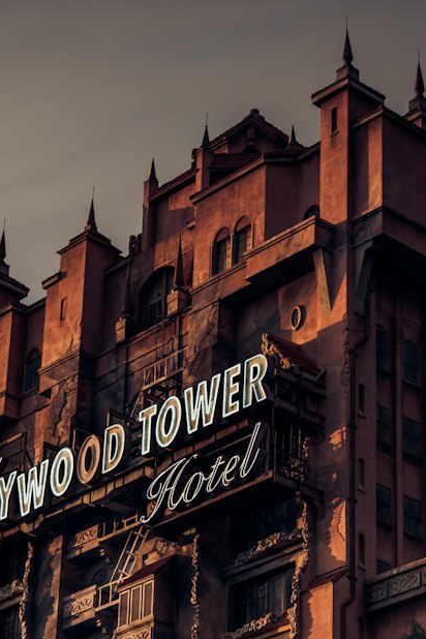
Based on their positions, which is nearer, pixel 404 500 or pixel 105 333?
pixel 404 500

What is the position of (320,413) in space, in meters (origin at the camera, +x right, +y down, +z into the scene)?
(3.77, 3.29, 66.58)

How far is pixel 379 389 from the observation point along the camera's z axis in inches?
2690

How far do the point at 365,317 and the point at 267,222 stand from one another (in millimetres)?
6804

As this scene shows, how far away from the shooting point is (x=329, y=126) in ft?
237

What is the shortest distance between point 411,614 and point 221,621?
848cm

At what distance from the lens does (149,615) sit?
67255 mm

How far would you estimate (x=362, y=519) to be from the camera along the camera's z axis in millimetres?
64582

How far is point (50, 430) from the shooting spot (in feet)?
256

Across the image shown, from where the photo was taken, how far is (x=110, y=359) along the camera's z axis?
7837 centimetres

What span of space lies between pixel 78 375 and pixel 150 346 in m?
3.64

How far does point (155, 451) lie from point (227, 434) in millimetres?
3888

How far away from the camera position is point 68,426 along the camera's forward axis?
253ft

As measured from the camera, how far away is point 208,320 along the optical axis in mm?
72796

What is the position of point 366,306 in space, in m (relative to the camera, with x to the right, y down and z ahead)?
(5.55, -0.46, 68.62)

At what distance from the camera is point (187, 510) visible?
66913 millimetres

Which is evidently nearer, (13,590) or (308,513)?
(308,513)

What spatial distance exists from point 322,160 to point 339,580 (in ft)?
56.7

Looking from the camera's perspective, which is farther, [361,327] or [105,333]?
[105,333]

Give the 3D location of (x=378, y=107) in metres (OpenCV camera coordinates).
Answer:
(6.31, -8.07, 72.61)

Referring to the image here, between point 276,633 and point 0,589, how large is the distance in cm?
1707
